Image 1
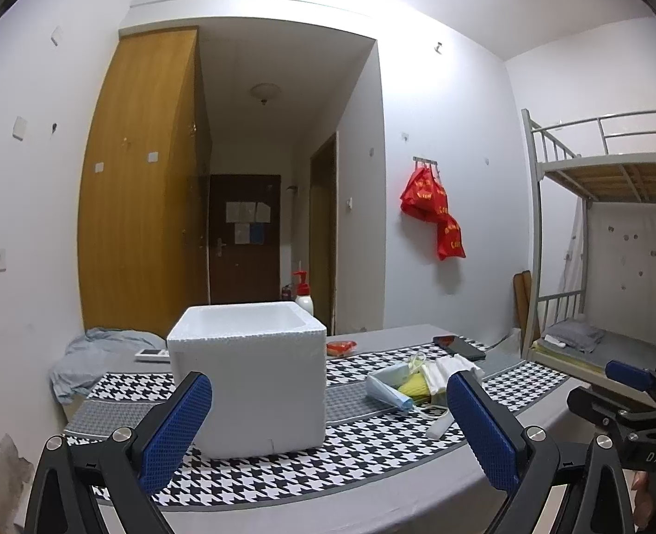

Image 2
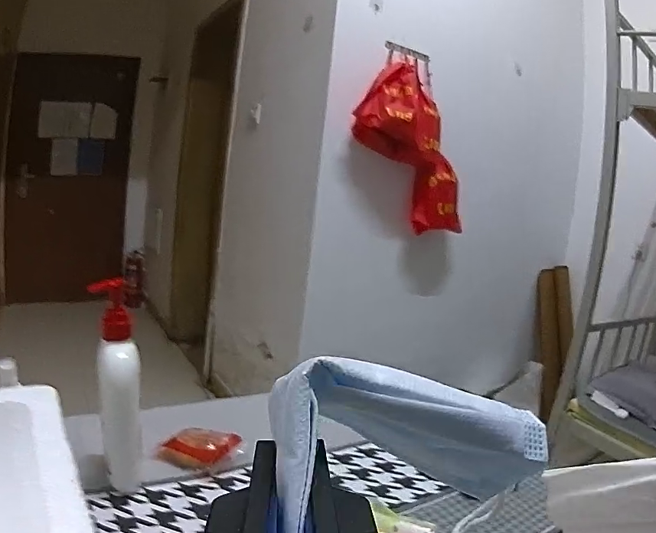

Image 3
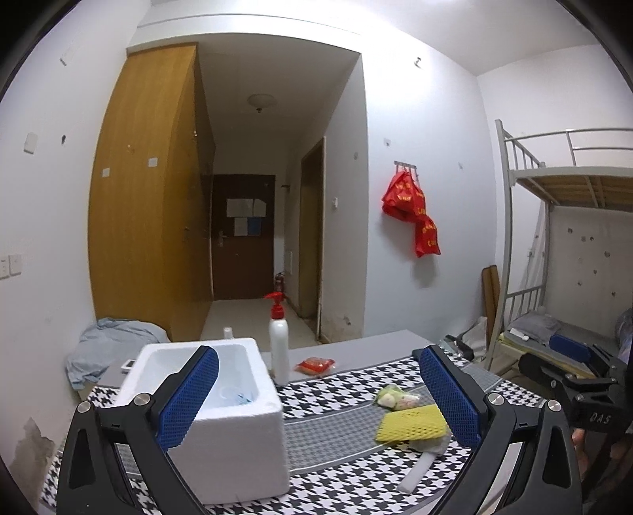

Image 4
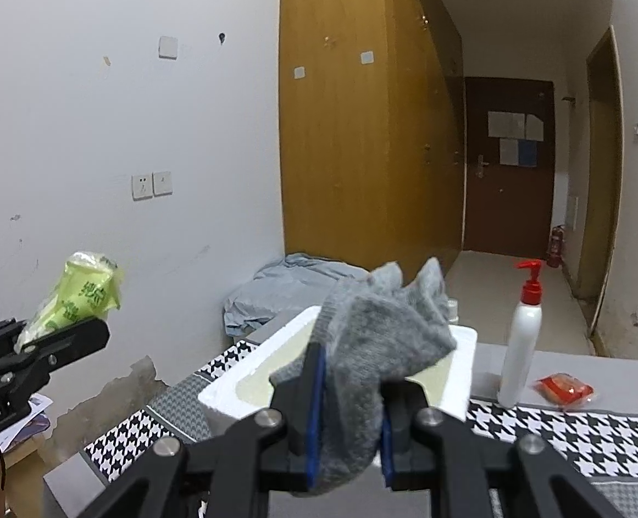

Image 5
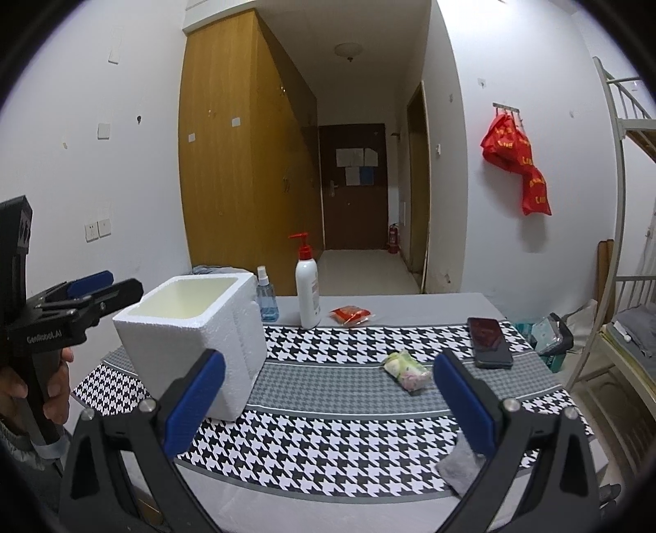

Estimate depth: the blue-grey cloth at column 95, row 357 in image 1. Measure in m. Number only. 1.00
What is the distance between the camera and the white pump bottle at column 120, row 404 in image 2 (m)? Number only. 0.36
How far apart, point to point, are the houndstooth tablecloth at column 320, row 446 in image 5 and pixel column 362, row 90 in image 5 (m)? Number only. 4.21
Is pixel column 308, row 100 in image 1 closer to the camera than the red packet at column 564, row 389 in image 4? no
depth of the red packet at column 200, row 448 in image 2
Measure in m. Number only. 0.45
